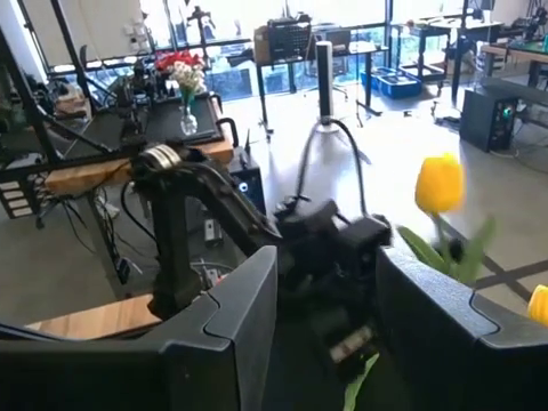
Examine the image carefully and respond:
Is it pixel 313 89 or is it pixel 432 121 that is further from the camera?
pixel 313 89

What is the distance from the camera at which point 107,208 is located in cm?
175.6

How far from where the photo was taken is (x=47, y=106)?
2.254 m

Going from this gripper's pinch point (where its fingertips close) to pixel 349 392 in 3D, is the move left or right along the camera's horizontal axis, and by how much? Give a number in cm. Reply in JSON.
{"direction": "right", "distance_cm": 10.6}

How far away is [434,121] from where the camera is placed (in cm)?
399.1

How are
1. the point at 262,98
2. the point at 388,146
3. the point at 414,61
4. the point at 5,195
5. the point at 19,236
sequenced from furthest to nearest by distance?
1. the point at 414,61
2. the point at 262,98
3. the point at 388,146
4. the point at 19,236
5. the point at 5,195

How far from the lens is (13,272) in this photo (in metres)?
2.419

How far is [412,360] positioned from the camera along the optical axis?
0.080 m

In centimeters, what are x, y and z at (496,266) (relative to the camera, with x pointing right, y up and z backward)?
(123.5, -34.0, -196.8)

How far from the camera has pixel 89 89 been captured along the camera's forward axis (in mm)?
2354

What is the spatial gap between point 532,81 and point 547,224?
5.061 ft

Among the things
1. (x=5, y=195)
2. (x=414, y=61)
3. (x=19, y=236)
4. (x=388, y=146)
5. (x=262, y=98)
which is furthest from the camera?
(x=414, y=61)

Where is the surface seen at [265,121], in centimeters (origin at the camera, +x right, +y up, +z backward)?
(-9.0, 98.3, -435.8)

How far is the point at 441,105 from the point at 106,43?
3.832 metres

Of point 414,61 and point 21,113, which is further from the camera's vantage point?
point 414,61

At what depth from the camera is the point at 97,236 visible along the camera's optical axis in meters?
1.742

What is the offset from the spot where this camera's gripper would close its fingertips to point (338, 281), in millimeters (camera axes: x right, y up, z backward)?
(50, -62, -279)

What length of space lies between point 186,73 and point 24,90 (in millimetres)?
637

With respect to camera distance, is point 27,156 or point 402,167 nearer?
point 27,156

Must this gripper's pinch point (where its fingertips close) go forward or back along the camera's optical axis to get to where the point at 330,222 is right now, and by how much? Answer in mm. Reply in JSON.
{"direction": "forward", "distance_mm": 282}

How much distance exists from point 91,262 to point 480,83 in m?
3.517

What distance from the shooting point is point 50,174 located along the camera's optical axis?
5.309 feet

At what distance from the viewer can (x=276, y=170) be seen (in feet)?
11.046

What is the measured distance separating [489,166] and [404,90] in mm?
2163

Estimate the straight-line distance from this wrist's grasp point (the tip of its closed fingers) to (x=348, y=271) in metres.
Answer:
0.274

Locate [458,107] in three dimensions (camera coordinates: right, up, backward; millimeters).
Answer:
(2096, 1108, -4040)

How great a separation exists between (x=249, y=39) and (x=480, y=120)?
2.678 m
